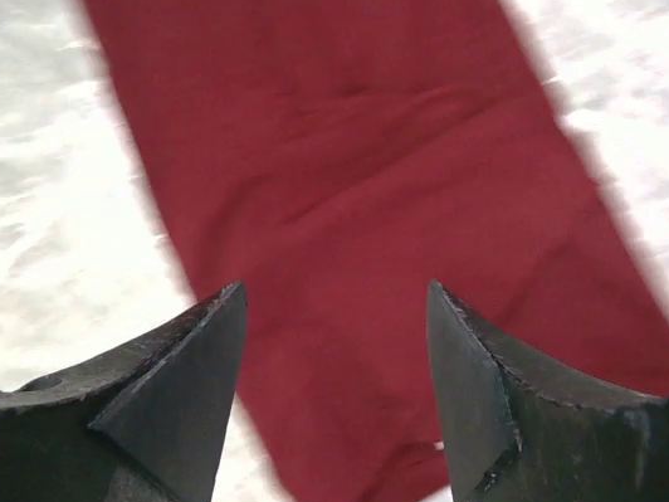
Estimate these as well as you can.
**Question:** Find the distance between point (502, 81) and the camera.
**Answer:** I'd estimate 278 mm.

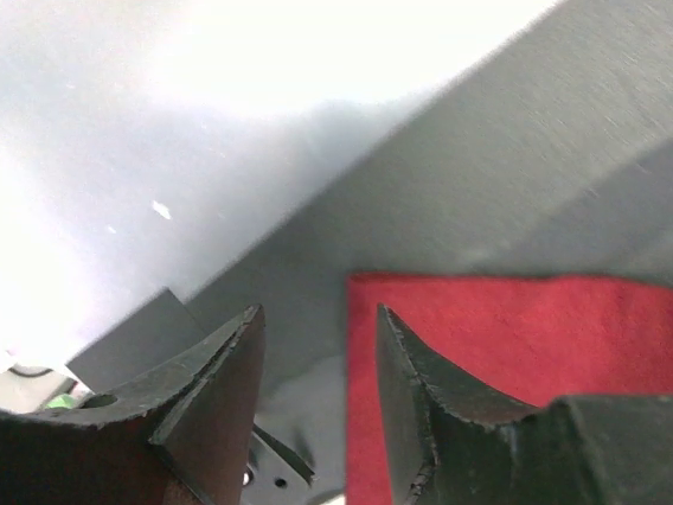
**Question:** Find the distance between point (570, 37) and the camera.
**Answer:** I'd estimate 134 mm.

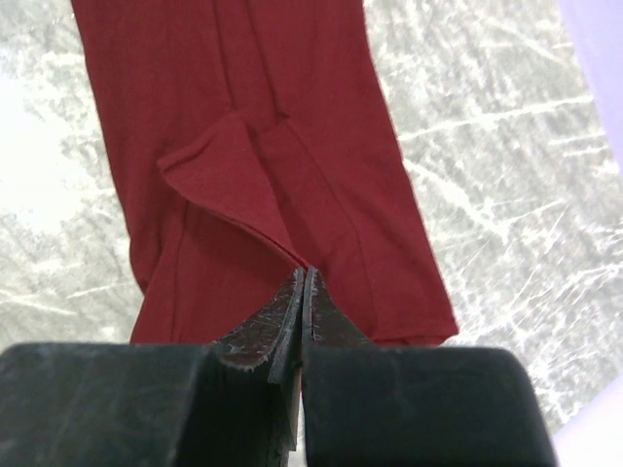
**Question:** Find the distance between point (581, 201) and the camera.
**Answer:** I'd estimate 453 mm.

